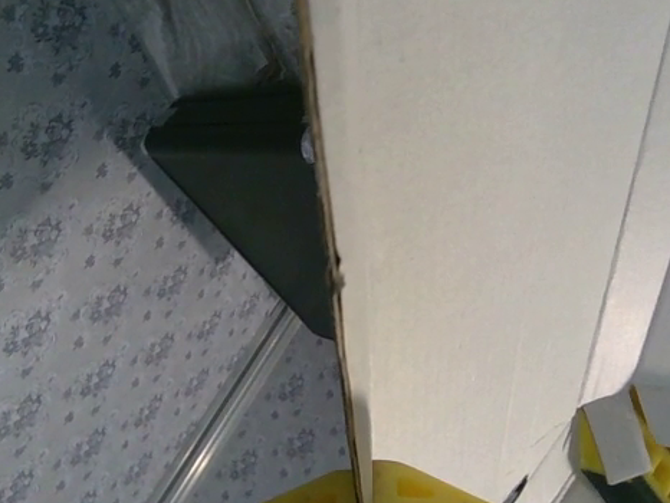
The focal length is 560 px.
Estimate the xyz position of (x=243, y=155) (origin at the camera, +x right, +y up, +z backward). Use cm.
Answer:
(-6.0, 6.3, -38.0)

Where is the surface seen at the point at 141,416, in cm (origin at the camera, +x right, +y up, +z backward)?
(-23.7, -20.2, -68.7)

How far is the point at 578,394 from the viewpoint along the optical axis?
0.203m

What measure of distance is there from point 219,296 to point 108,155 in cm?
27.6

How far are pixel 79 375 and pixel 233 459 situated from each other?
0.309 metres

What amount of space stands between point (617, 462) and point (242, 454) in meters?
0.670

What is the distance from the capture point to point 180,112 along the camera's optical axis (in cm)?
45.1

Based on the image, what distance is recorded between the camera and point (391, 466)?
0.089m

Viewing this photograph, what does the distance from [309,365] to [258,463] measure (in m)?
0.161

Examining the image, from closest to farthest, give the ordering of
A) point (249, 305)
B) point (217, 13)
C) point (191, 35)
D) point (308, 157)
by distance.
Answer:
1. point (308, 157)
2. point (217, 13)
3. point (191, 35)
4. point (249, 305)

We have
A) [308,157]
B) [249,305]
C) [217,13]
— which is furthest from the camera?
[249,305]

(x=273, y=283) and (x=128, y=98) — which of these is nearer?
(x=128, y=98)

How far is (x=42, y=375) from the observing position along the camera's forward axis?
533 mm

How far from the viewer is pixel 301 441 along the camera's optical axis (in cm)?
79.8

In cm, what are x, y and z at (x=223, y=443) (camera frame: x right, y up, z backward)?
(-16.4, -28.3, -81.8)

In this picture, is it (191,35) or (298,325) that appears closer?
(191,35)

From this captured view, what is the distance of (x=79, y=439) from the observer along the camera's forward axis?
605 mm

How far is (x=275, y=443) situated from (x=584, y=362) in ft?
2.231

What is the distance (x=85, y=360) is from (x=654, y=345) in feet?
1.734

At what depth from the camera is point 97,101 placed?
1.589 feet

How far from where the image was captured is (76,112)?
1.549 feet

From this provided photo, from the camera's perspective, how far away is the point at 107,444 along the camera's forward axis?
649mm

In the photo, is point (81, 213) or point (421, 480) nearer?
point (421, 480)
